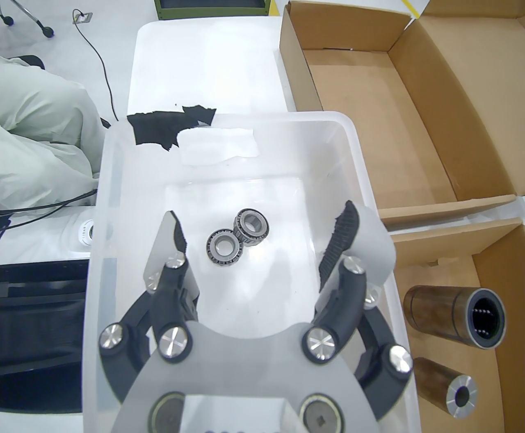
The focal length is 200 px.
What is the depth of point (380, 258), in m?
0.08
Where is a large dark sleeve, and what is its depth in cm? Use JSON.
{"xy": [454, 315], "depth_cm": 14.9}
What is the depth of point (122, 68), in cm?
102.4
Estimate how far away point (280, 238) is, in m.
0.22
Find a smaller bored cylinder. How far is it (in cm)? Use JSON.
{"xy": [448, 393], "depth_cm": 13.9}
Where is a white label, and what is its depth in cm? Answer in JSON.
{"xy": [217, 146], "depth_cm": 18.0}
